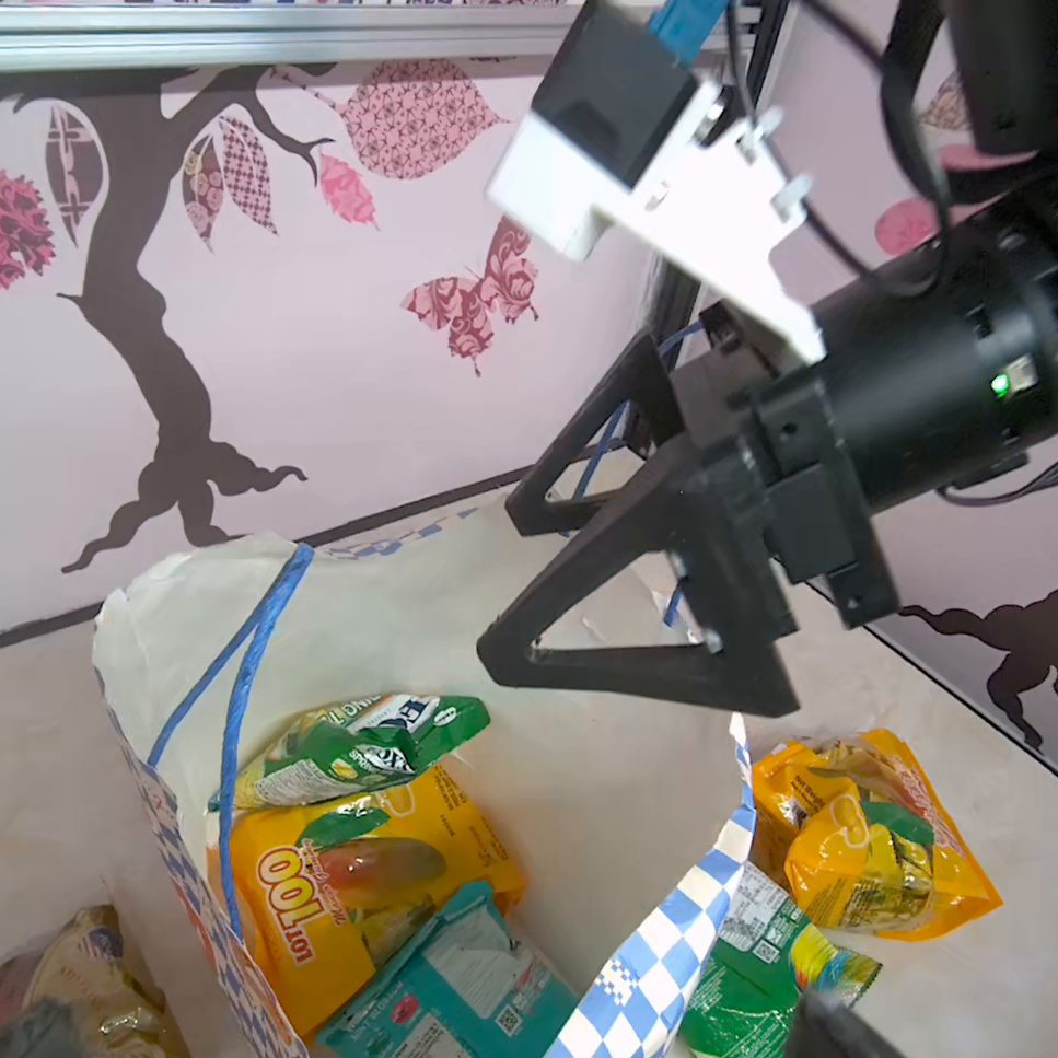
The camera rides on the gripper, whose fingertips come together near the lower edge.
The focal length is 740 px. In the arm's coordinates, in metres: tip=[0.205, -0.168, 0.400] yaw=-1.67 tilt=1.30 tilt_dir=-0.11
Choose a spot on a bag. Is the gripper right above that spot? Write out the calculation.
Bag: pixel (635, 1002)
Going straight down, the gripper lands: below the picture
Gap right in the picture ≈ 0.078 m
Gap up in the picture ≈ 0.063 m
Picture right, in the arm's axes = (cos(yaw), sin(yaw)) = (cos(-1.67), sin(-1.67)) = (-0.099, -0.995)
Picture up, in the arm's axes = (-sin(yaw), cos(yaw)) = (0.995, -0.099)
Move = gap right × picture right + gap up × picture up = 0.078 × (-0.099, -0.995) + 0.063 × (0.995, -0.099) = (0.055, -0.084) m
Target = tip + move = (0.205, -0.168) + (0.055, -0.084) = (0.260, -0.252) m
Distance to move = √(0.055² + (-0.084)²) = 0.100 m
Lined up (within 0.02 m)? 0.100 ≥ 0.02, so no
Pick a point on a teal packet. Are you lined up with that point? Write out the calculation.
Teal packet: pixel (442, 1002)
Going straight down, the gripper lands: below the picture
Gap right in the picture ≈ 0.036 m
Gap up in the picture ≈ 0.150 m
Picture right, in the arm's axes = (cos(yaw), sin(yaw)) = (cos(-1.67), sin(-1.67)) = (-0.099, -0.995)
Picture up, in the arm's axes = (-sin(yaw), cos(yaw)) = (0.995, -0.099)
Move = gap right × picture right + gap up × picture up = 0.036 × (-0.099, -0.995) + 0.150 × (0.995, -0.099) = (0.146, -0.051) m
Target = tip + move = (0.205, -0.168) + (0.146, -0.051) = (0.351, -0.219) m
Distance to move = √(0.146² + (-0.051)²) = 0.155 m
Lined up (within 0.02 m)? 0.155 ≥ 0.02, so no
